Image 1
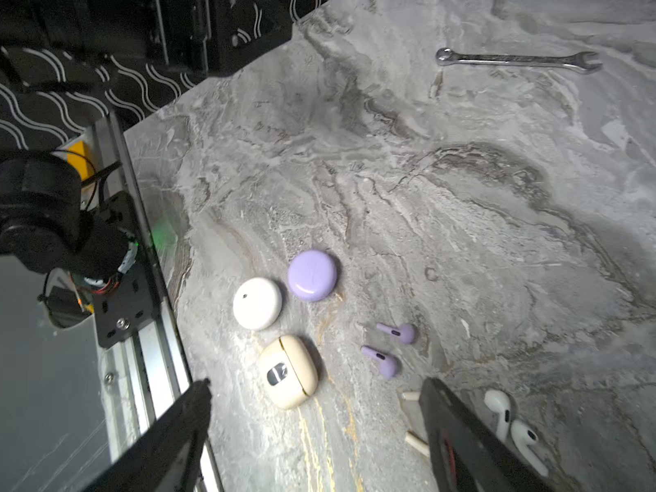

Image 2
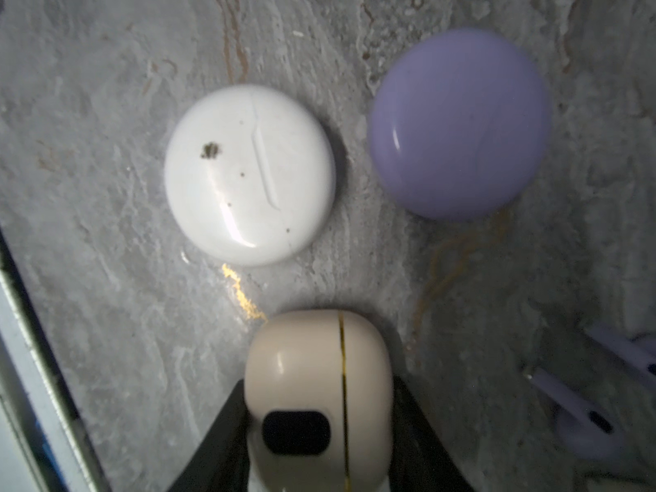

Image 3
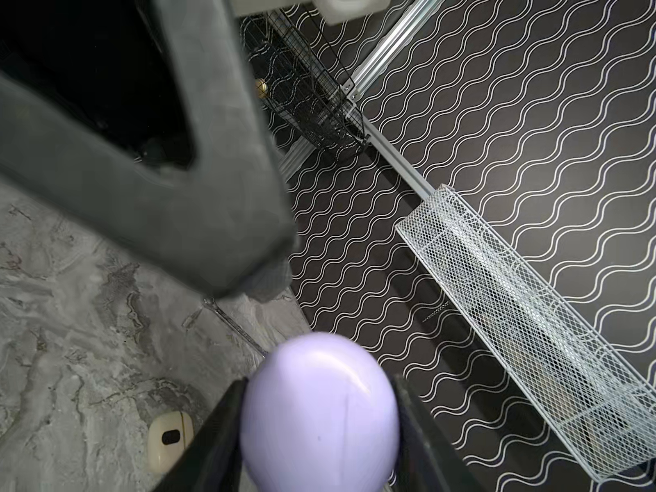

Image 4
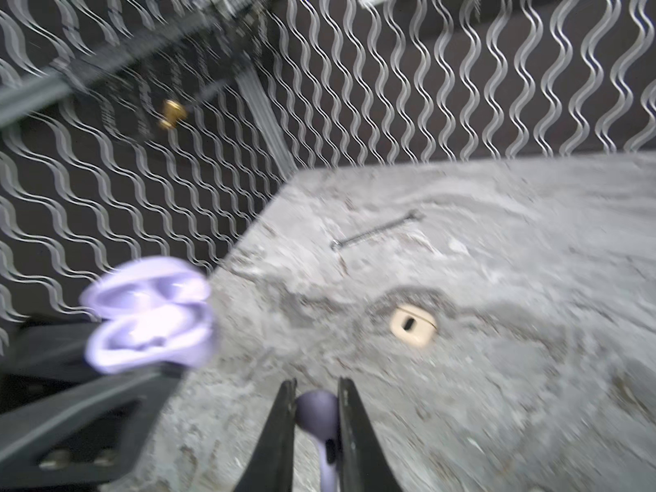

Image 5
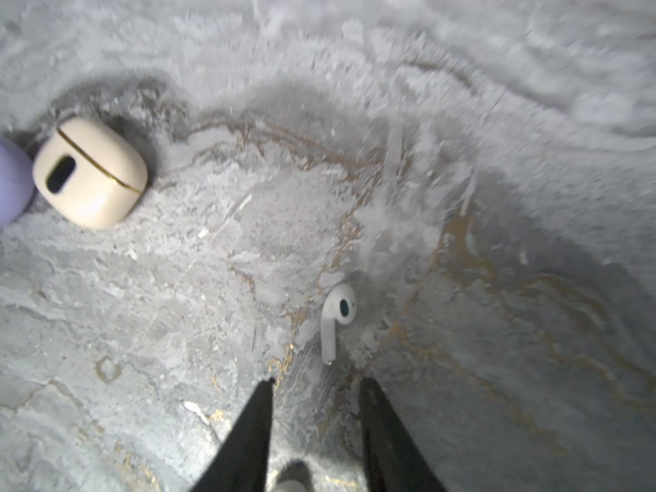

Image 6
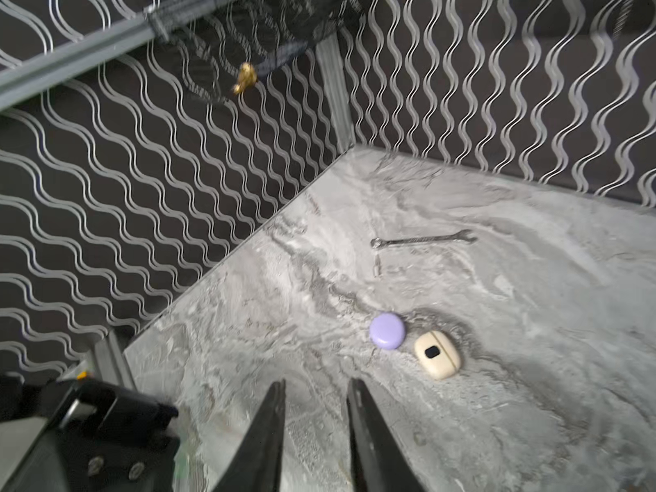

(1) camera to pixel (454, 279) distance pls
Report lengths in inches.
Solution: About 17.4 inches.
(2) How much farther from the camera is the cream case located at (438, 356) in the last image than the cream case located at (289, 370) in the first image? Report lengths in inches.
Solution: 4.8 inches.
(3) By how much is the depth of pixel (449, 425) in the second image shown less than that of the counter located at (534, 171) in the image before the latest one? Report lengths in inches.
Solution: 1.0 inches.
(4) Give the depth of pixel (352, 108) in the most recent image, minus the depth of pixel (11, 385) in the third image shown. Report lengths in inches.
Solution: 20.4 inches.
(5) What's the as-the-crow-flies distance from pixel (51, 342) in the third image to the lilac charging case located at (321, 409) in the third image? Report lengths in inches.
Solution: About 14.0 inches.
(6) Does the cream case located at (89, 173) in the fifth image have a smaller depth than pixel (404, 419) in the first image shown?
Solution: Yes.
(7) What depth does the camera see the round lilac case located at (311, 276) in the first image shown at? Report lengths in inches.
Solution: About 10.5 inches.
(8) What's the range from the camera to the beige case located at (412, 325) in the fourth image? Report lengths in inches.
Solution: About 13.9 inches.
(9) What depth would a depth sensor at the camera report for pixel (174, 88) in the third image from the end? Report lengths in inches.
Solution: About 21.7 inches.
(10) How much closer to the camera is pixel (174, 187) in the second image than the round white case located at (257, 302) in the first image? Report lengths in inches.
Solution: 7.6 inches.
